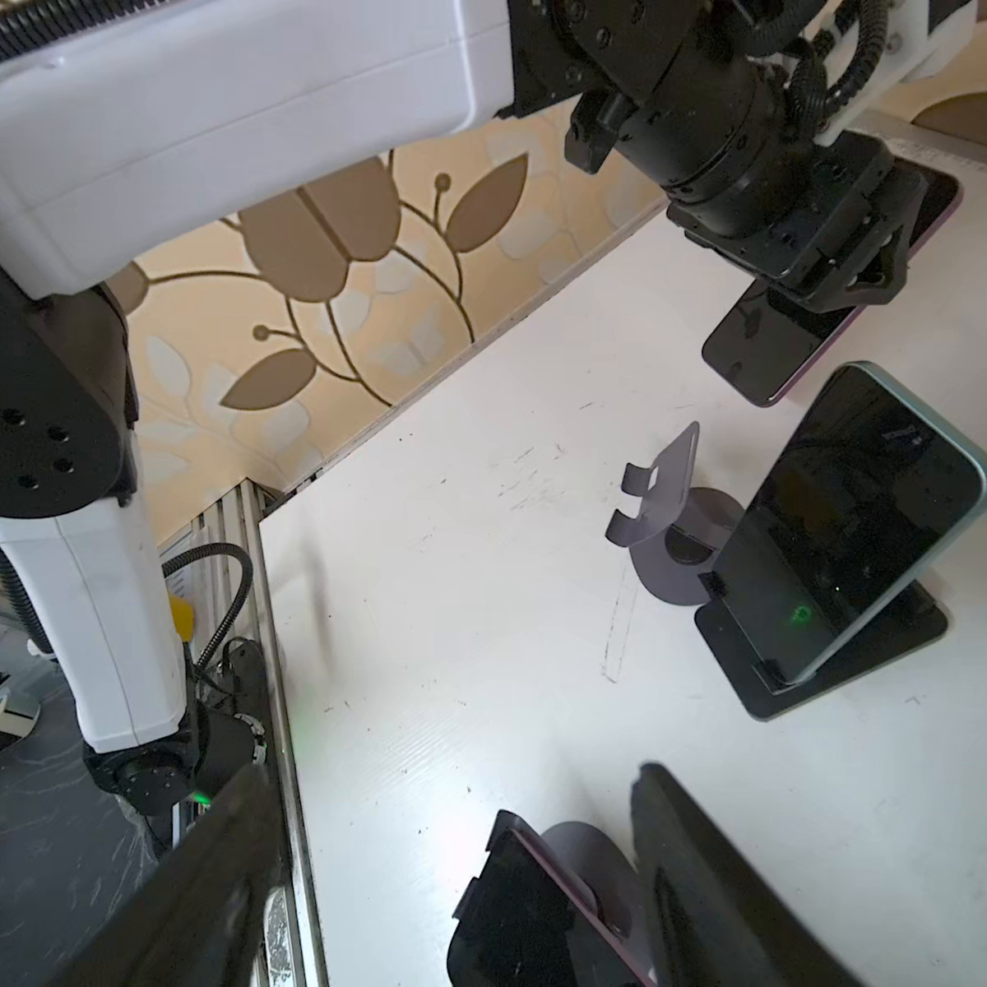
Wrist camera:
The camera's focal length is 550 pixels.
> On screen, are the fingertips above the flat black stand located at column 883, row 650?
no
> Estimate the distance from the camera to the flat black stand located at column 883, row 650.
approx. 30.5cm
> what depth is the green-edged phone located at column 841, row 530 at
approx. 23.9cm
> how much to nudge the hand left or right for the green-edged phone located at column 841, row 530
right 16.8cm
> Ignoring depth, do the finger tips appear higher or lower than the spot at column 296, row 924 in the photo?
higher
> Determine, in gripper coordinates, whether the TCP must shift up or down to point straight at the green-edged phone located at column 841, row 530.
down
